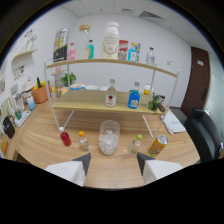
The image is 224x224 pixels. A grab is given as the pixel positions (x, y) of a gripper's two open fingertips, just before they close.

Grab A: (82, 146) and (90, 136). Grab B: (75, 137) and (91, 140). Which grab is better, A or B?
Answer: B

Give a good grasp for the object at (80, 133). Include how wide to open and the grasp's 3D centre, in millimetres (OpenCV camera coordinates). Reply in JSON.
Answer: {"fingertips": [[76, 140], [89, 137]], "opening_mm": 48, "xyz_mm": [-105, 97, 295]}

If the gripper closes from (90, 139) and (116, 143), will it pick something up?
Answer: No

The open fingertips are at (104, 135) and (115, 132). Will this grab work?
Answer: No

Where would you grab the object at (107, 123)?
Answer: [[97, 131], [121, 134]]

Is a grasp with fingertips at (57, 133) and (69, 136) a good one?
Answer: Yes

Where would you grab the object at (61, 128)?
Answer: [[57, 135], [70, 133]]

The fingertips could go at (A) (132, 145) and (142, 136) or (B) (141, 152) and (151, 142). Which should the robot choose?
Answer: A

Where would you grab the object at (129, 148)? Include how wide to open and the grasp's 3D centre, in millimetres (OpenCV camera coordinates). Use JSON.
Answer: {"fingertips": [[130, 136], [143, 147]], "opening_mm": 63, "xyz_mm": [89, 103, 288]}

